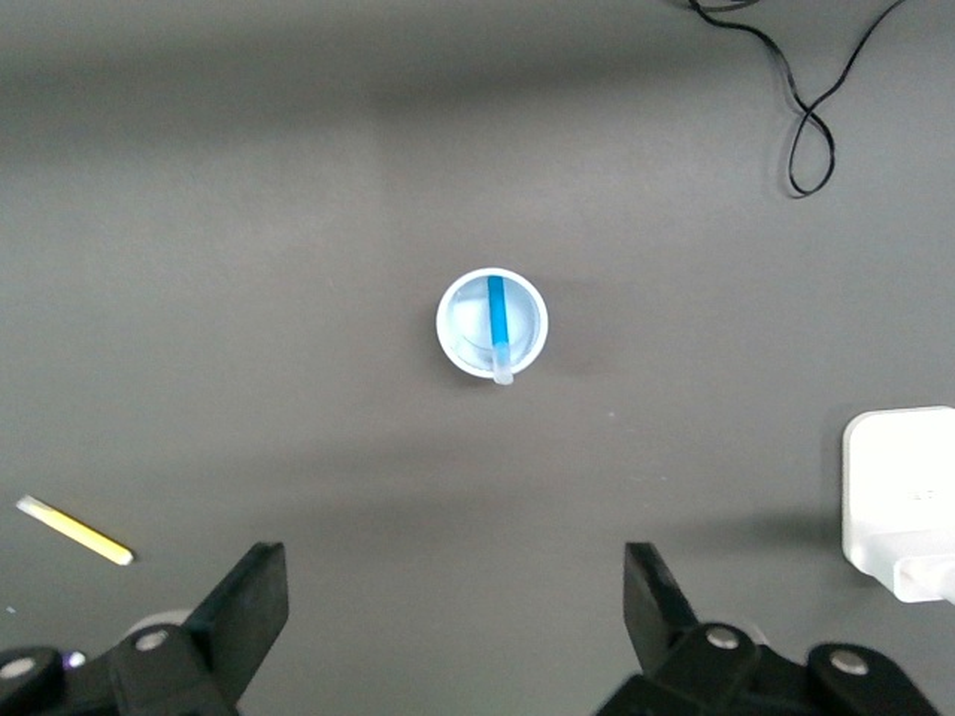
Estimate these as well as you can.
sideways offset of the blue marker from fingertips ... 3 cm right.
vertical error from the gripper's centerline to the blue marker, wrist view ... 5 cm up.
forward distance from the jaw tips along the tool axis to the blue marker ... 38 cm.
